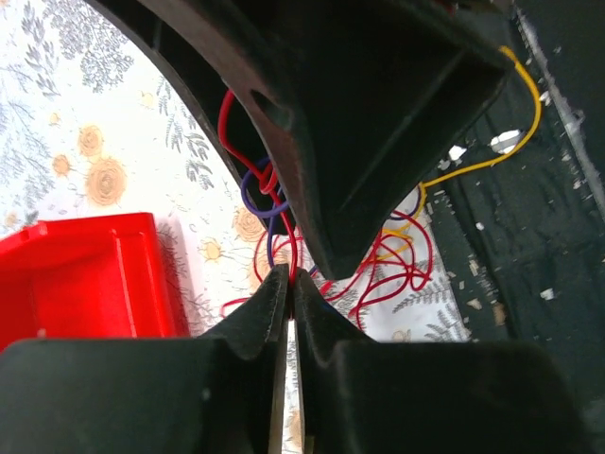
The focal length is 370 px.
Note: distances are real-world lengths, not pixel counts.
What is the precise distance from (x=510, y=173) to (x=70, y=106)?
14.02 inches

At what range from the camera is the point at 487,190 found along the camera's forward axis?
221 millimetres

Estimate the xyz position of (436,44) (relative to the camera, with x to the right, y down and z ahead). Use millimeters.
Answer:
(32, -41, 82)

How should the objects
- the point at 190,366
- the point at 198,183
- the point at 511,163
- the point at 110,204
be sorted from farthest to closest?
the point at 110,204 → the point at 198,183 → the point at 511,163 → the point at 190,366

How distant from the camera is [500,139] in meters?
0.219

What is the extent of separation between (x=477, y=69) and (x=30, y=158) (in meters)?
0.387

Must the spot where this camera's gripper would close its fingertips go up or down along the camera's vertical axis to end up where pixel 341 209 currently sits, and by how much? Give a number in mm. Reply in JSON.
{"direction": "up", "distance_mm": 24}

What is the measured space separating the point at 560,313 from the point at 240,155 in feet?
0.662

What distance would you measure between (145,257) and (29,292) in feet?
0.528

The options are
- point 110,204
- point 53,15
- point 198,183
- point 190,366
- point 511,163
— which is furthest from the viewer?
point 53,15

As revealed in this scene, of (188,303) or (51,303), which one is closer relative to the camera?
(188,303)

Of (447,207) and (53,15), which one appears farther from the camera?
(53,15)

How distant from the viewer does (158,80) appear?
0.977ft

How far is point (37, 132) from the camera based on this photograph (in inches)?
13.46

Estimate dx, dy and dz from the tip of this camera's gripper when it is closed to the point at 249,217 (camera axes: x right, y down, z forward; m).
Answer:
(-0.032, -0.028, 0.118)

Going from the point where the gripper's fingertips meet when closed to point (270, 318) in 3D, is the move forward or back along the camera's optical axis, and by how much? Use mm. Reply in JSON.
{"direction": "back", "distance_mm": 59}

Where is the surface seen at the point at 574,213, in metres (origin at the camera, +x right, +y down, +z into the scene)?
(0.156, -0.010, 0.205)

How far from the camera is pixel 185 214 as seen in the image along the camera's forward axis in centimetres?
28.6

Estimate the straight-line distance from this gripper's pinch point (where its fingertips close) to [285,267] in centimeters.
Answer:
1.2

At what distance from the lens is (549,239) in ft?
0.686

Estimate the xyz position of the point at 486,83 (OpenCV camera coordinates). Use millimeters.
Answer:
(49, -38, 94)

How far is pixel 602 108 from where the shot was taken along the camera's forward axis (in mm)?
200

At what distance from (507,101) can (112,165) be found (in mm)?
295

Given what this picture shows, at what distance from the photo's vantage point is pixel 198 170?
283 mm

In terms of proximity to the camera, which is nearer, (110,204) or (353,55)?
(353,55)

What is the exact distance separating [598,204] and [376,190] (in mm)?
168

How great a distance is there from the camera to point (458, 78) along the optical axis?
97 mm
